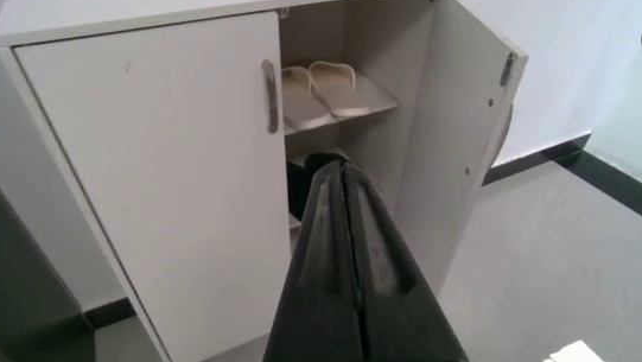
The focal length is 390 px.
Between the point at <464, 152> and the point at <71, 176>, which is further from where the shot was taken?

The point at <464, 152>

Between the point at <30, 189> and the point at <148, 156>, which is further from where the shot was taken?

The point at <30, 189>

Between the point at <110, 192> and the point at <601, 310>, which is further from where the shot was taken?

The point at <601, 310>

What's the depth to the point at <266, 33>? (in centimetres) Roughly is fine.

44 centimeters

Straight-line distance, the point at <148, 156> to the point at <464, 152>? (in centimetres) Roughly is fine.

42 centimeters

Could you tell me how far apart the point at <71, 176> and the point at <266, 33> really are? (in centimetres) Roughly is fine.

28 centimeters

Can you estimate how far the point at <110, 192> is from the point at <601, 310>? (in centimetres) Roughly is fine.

123 centimeters

